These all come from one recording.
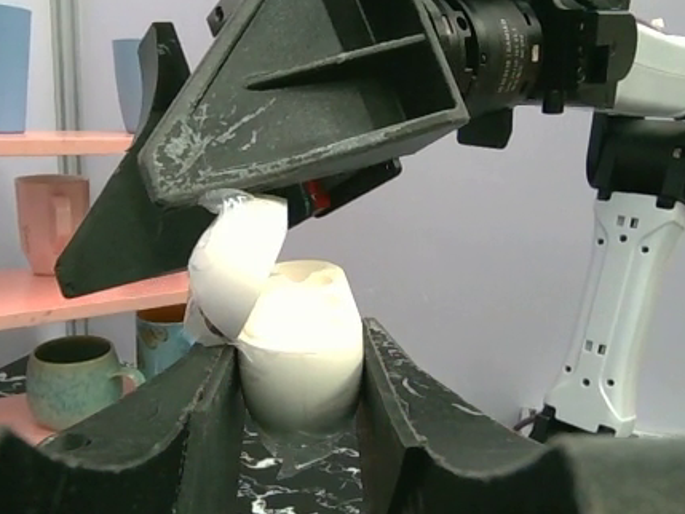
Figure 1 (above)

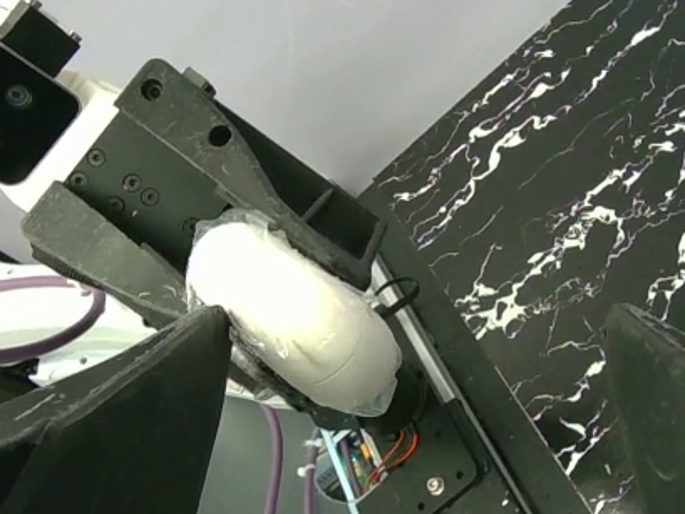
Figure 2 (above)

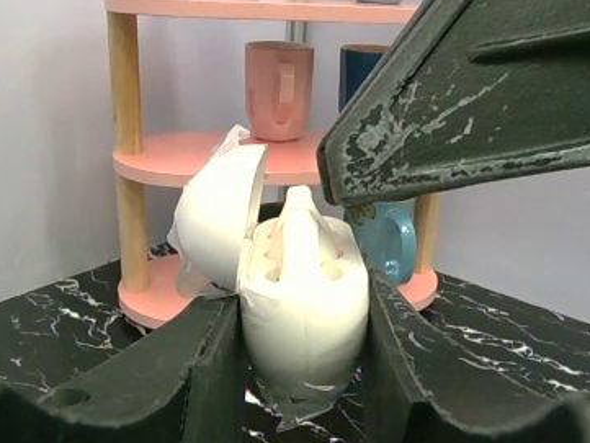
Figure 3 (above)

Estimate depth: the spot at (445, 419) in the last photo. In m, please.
roughly 0.063 m

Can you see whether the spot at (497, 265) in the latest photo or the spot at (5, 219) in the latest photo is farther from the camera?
the spot at (497, 265) in the latest photo

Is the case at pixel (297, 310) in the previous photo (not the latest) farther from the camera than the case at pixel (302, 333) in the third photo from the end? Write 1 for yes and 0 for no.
1

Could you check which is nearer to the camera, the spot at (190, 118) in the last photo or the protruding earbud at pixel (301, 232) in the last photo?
the protruding earbud at pixel (301, 232) in the last photo

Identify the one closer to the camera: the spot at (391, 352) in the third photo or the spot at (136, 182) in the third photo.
the spot at (391, 352) in the third photo

